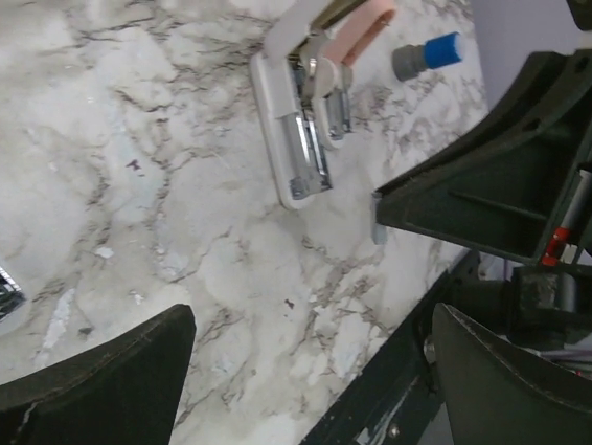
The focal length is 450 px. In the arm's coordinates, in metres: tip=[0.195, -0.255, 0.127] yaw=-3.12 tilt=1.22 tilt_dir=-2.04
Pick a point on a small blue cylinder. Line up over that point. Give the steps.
Small blue cylinder: at (441, 47)
Where the gripper would land: (125, 312)
Gap right in the image ≈ 0.260 m
Gap up in the image ≈ 0.239 m
Image right, in the arm's axes = (cos(yaw), sin(yaw)) = (cos(-3.12), sin(-3.12)) = (-1.000, -0.022)
Image up, in the arm's axes = (-sin(yaw), cos(yaw)) = (0.022, -1.000)
Move = gap right × image right + gap up × image up = 0.260 × (-1.000, -0.022) + 0.239 × (0.022, -1.000) = (-0.255, -0.245) m
New position = tip + move = (0.195, -0.255) + (-0.255, -0.245) = (-0.060, -0.500) m
Distance to move = √((-0.255)² + (-0.245)²) = 0.354 m
Already lined up (within 0.02 m)? 0.354 ≥ 0.02, so no
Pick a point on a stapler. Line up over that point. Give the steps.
Stapler: at (302, 62)
Where the gripper would land: (125, 312)
Gap right in the image ≈ 0.085 m
Gap up in the image ≈ 0.153 m
Image right, in the arm's axes = (cos(yaw), sin(yaw)) = (cos(-3.12), sin(-3.12)) = (-1.000, -0.022)
Image up, in the arm's axes = (-sin(yaw), cos(yaw)) = (0.022, -1.000)
Move = gap right × image right + gap up × image up = 0.085 × (-1.000, -0.022) + 0.153 × (0.022, -1.000) = (-0.082, -0.155) m
New position = tip + move = (0.195, -0.255) + (-0.082, -0.155) = (0.113, -0.410) m
Distance to move = √((-0.082)² + (-0.155)²) = 0.175 m
Already lined up (within 0.02 m)? 0.175 ≥ 0.02, so no
